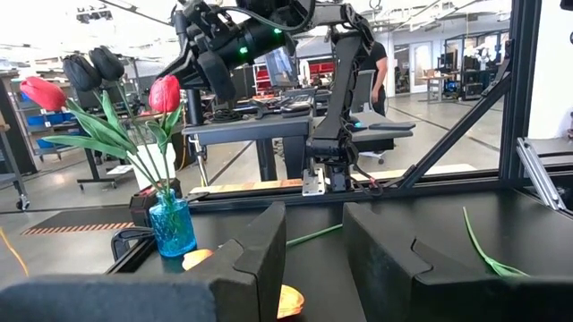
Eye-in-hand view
How far laterally do the gripper fingers have to travel to be aligned with the blue vase? In m, please. -> Left 0.203 m.
sideways offset the red tulip seen at 45,92 vs gripper
In m, please. -> Left 0.255 m.
Compared with the jaws, is the green leaf seen at 162,143 on the left or the right? -> Left.
Along the gripper's pointing direction, how far is the fingertip plane from the green leaf seen at 162,143? In m, please. -> 0.297 m.
